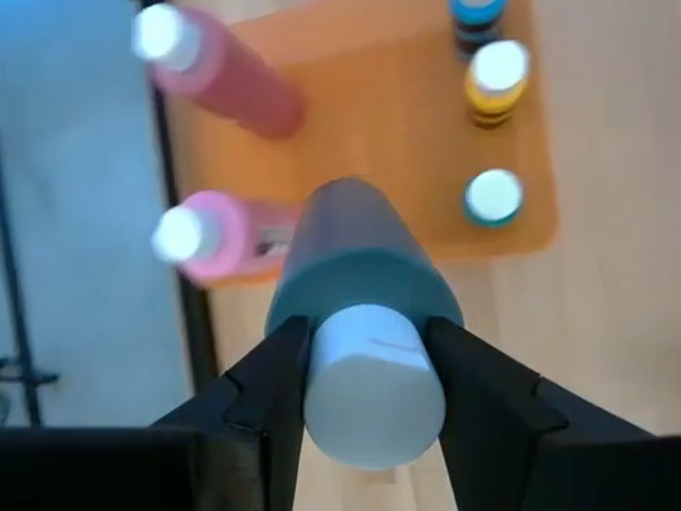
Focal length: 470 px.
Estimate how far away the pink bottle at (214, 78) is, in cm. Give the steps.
Physical size: about 4.4 cm
Edge pixels: (202, 106), (234, 37)
Size in pixels = sqrt((234 - 202)^2 + (106 - 37)^2) = 76 px
Depth = focal length * physical size / size in pixels = 470 * 4.4 / 76 = 27.2 cm
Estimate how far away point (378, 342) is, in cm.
8.6
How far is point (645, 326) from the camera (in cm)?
32.0
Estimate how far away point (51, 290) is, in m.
1.549
